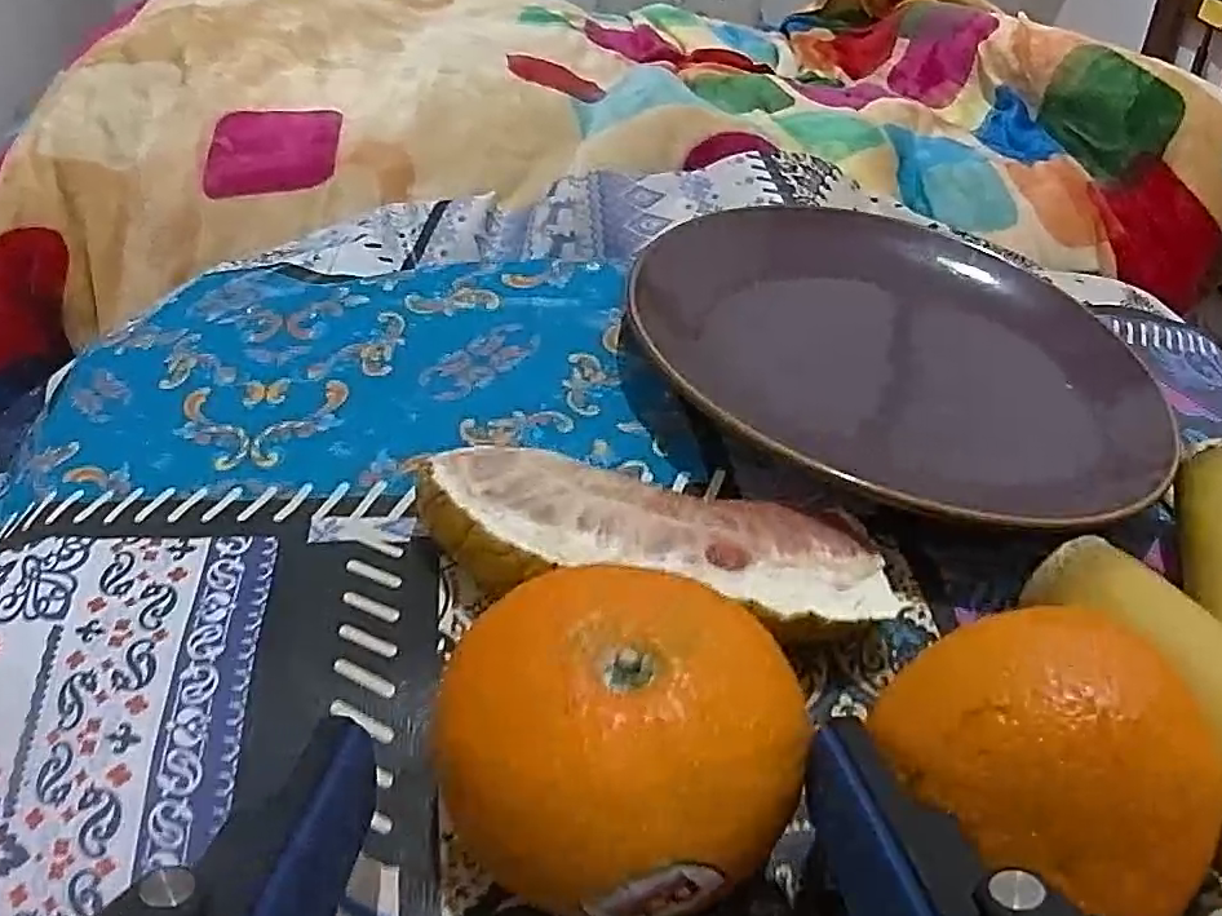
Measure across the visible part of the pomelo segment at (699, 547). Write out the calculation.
Physical size ≈ 10.9 cm
Edge pixels: (418, 509), (885, 573)
Size in the image = √((885 − 418)² + (573 − 509)²) = 471 px
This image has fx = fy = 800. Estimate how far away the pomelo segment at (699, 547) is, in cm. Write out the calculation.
Depth = focal length × physical size ÷ size in the image = 800 × 10.9 ÷ 471 = 18.5 cm
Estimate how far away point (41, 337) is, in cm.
44.9
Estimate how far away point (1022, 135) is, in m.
0.632
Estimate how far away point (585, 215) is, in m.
0.410
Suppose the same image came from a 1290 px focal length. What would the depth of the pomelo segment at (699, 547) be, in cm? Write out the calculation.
Depth = focal length × physical size ÷ size in the image = 1290 × 10.9 ÷ 471 = 29.9 cm
